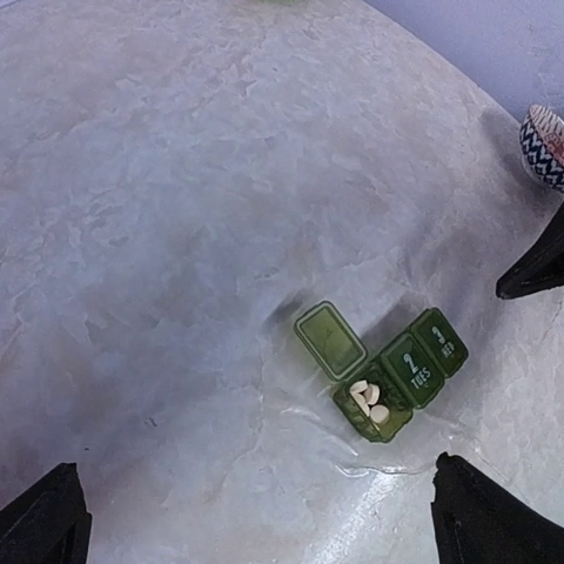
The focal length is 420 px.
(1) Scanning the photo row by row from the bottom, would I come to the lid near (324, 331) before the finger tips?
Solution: No.
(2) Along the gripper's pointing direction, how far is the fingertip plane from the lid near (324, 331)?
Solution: Roughly 5.0 in.
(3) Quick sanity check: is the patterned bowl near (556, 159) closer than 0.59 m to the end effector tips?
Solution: yes
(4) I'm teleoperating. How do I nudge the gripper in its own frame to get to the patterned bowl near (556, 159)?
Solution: The gripper should go 12.0 in right, 2.1 in up and 11.2 in forward.
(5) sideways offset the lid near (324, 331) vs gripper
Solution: Best guess: 1.5 in right.
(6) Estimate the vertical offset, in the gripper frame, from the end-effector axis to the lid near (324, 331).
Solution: The gripper's vertical error to the lid near (324, 331), expressed in its own frame, is 1.4 in down.
